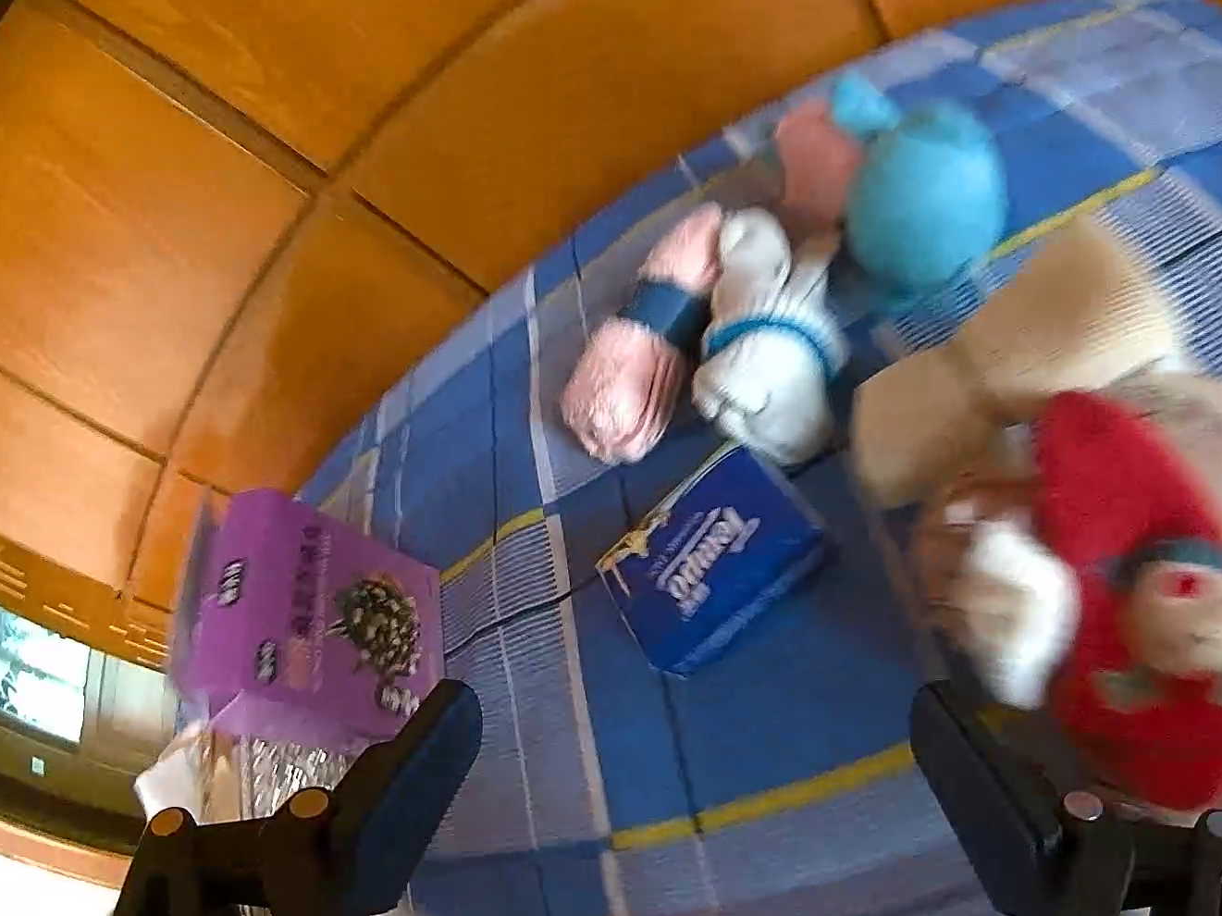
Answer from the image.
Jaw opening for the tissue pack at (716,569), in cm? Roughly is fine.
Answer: 7
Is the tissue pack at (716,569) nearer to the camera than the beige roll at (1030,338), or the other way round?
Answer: beige roll
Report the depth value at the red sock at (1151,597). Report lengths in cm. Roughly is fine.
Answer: 9
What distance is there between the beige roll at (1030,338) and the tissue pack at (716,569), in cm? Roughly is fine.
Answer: 12
